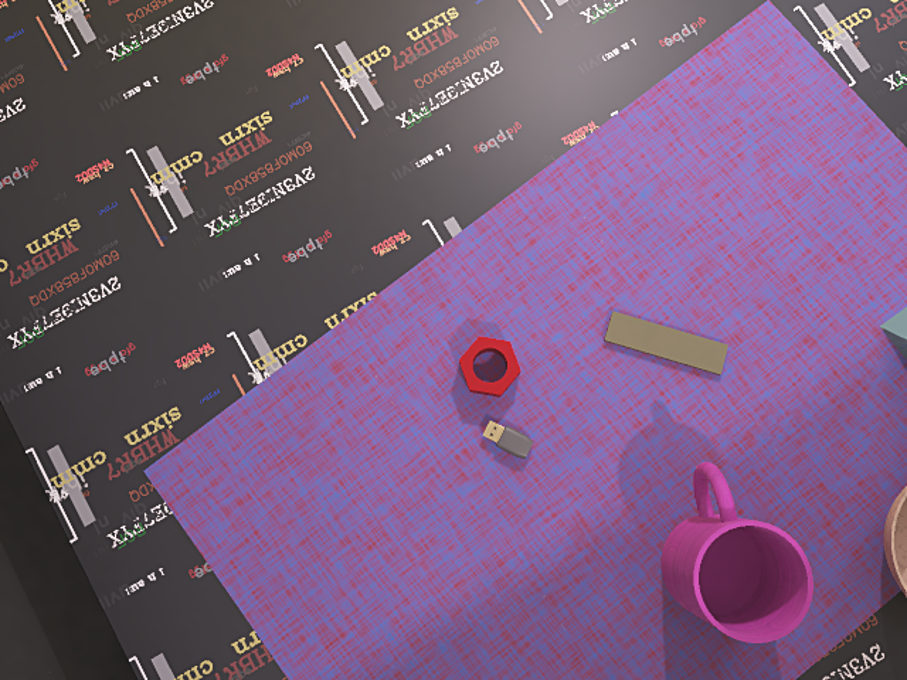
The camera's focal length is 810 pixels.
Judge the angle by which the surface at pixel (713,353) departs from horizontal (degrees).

0°.

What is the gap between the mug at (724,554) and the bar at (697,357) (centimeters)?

7.5 cm.

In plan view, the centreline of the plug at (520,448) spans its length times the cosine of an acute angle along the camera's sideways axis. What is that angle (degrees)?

28°.

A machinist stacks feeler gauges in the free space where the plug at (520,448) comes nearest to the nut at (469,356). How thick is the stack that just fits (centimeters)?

1.8 cm.

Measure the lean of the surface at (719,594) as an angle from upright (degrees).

90°.

